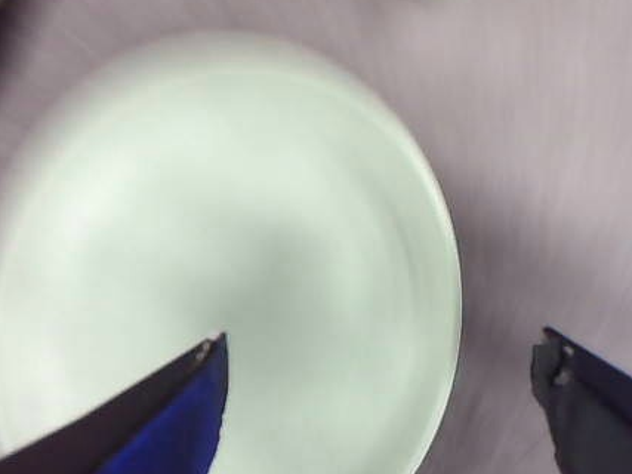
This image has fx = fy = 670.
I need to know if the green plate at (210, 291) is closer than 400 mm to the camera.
Yes.
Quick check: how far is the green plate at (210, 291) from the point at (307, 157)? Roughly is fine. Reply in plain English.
The distance of the green plate at (210, 291) from the point at (307, 157) is about 69 mm.
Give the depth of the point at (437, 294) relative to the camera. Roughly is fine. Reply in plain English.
The depth of the point at (437, 294) is 250 mm.
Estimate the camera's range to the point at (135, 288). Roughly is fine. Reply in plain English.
The z-distance from the camera to the point at (135, 288) is 305 mm.
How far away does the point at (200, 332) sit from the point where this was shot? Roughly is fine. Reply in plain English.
The point at (200, 332) has a depth from the camera of 289 mm.
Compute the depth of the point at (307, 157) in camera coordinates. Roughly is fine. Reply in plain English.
The estimated depth of the point at (307, 157) from the camera is 282 mm.
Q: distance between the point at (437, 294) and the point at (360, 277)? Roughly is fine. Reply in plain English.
The point at (360, 277) lies at a distance from the point at (437, 294) of about 32 mm.
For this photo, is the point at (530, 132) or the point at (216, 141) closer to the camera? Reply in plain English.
From the camera's viewpoint, the closer of the point at (530, 132) and the point at (216, 141) is the point at (530, 132).
